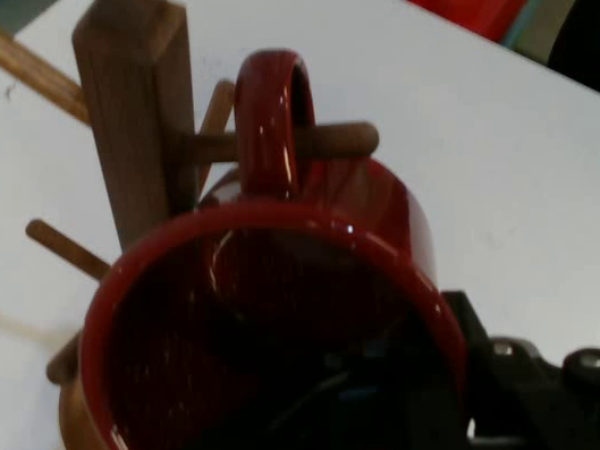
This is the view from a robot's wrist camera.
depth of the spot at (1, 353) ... 44.4 cm
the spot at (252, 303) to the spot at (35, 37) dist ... 46.6 cm
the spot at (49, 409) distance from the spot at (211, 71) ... 30.2 cm
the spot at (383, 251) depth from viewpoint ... 13.7 cm
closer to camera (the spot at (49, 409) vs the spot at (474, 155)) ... the spot at (49, 409)
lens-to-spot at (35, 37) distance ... 58.7 cm
